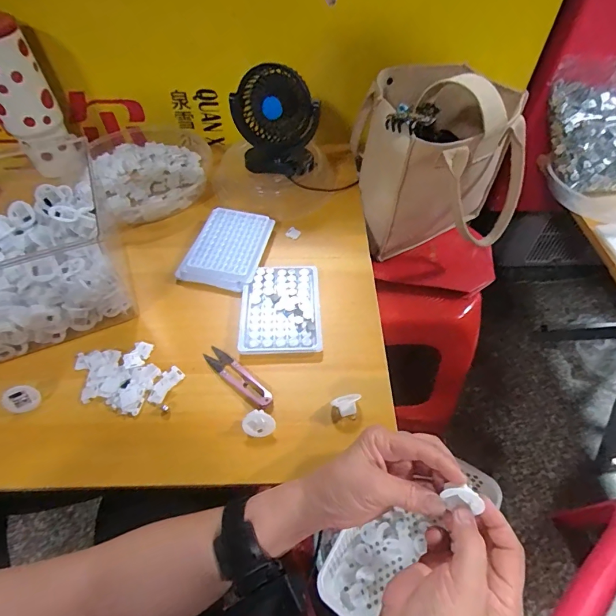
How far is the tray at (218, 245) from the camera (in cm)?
54.4
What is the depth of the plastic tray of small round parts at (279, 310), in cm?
49.0
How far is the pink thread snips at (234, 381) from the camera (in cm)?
43.7
